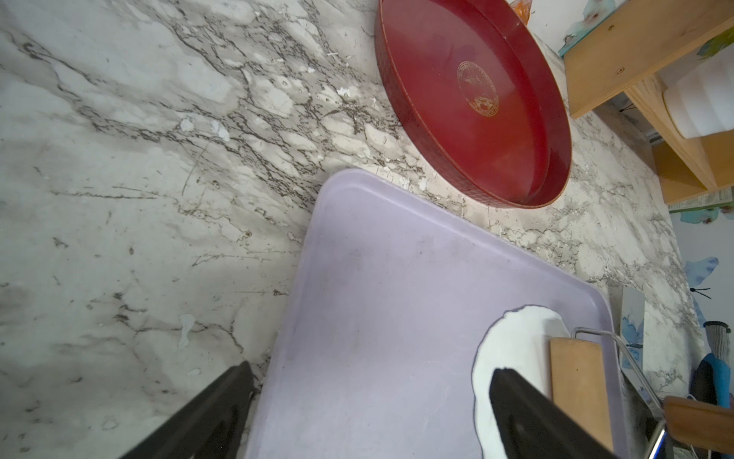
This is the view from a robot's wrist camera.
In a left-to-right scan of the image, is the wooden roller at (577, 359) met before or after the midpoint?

after

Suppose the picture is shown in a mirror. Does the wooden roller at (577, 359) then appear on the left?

yes

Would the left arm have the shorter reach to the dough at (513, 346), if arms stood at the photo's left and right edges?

no

